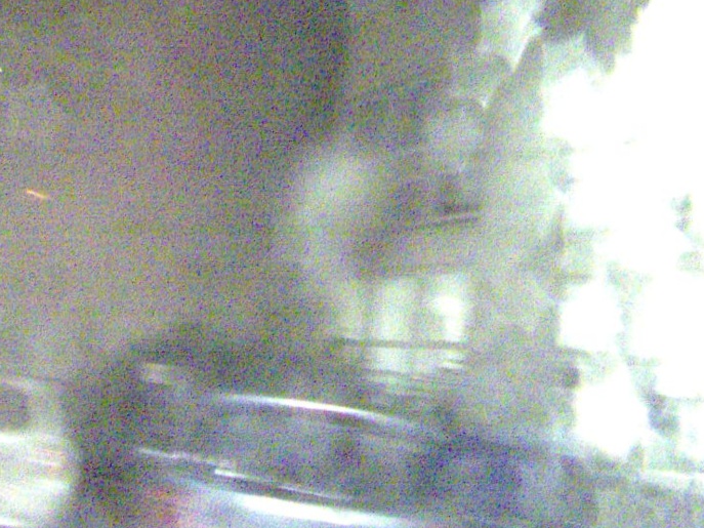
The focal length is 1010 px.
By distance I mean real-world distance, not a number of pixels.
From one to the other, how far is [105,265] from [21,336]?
2292 mm

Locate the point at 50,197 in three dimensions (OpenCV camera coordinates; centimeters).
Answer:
(-616, -127, 2112)

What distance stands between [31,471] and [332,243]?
48.3 ft

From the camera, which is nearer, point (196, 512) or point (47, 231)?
point (196, 512)

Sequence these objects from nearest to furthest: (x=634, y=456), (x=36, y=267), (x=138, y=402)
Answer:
(x=634, y=456) < (x=138, y=402) < (x=36, y=267)

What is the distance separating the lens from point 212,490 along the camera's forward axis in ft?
16.7

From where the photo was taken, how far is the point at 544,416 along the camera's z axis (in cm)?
1836

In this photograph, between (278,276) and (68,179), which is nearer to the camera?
(68,179)

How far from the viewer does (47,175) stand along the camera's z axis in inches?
830

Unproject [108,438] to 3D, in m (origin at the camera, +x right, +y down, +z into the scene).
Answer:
(-3.59, 2.47, 14.72)

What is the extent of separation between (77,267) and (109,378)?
5.96 m

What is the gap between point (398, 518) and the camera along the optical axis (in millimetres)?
5210

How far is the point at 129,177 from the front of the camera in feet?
72.2

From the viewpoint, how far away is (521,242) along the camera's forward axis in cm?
1830

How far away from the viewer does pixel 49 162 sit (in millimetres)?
21097

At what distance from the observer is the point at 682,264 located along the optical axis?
639 inches

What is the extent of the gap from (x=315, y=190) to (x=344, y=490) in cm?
1943

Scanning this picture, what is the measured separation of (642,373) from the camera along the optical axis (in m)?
19.8

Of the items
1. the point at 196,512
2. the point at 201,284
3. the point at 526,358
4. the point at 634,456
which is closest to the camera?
the point at 196,512

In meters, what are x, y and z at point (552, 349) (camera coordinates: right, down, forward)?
(3.68, 1.50, 18.48)

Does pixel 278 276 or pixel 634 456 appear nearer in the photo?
pixel 634 456

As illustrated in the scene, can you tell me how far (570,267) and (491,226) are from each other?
5.71 ft

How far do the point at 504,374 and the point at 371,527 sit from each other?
1310cm
